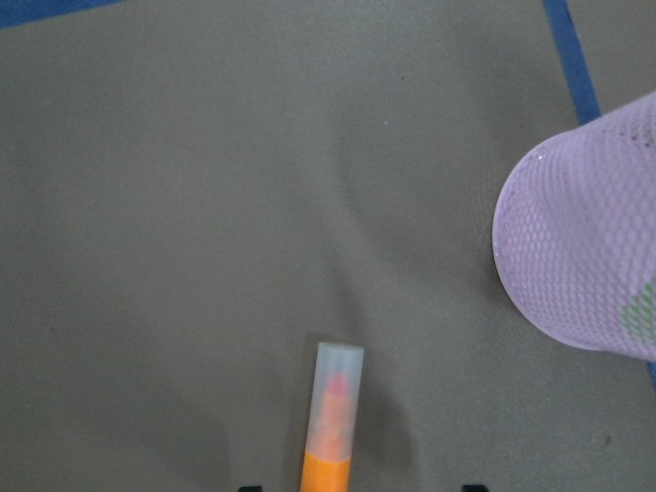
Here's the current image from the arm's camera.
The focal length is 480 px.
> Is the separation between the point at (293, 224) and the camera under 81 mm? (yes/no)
no
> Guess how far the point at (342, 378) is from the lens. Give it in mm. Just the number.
160
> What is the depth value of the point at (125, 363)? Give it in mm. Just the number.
162
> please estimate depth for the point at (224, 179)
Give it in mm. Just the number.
168
